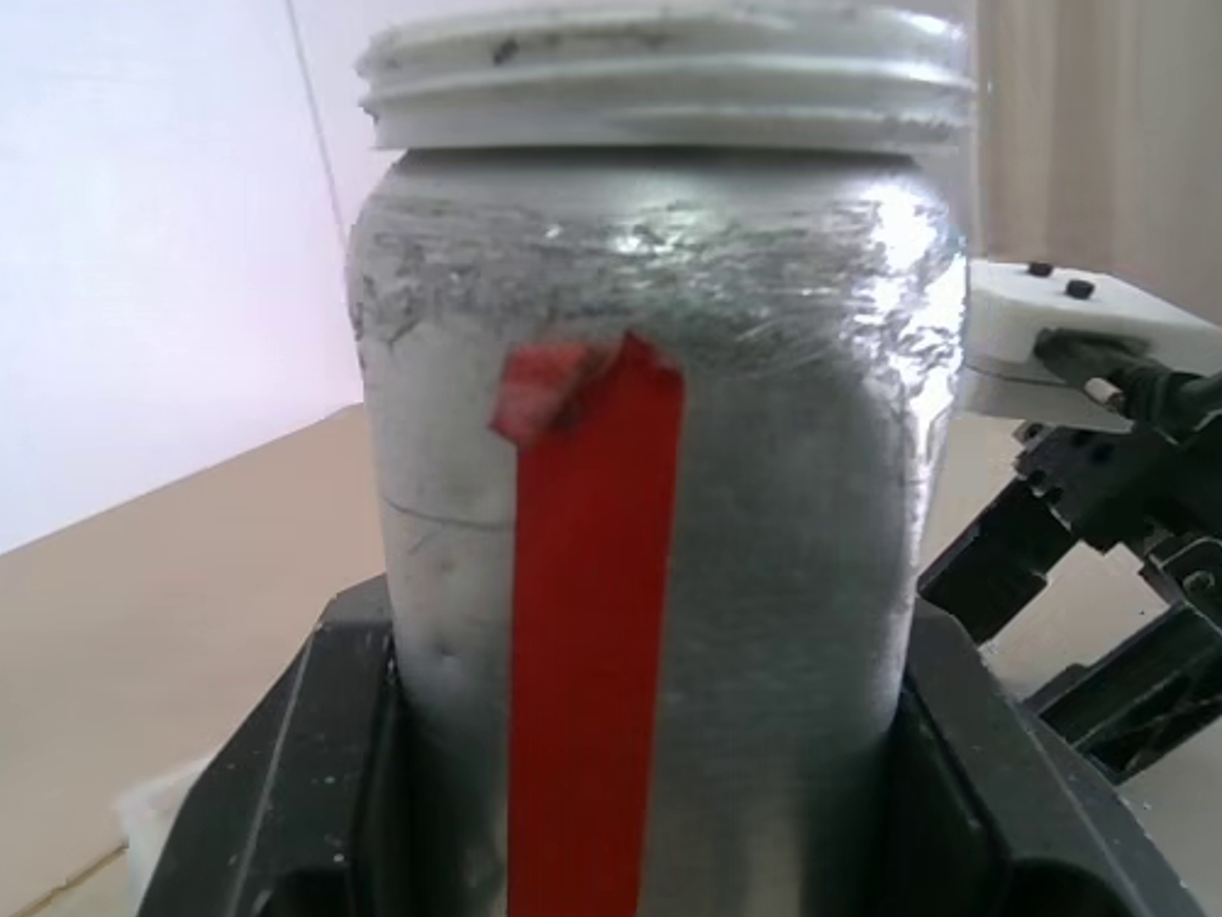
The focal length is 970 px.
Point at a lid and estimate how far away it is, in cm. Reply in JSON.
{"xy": [803, 74], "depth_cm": 5.6}
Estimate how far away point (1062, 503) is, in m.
0.188
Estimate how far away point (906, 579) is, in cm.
6.5
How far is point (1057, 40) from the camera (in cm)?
97.1
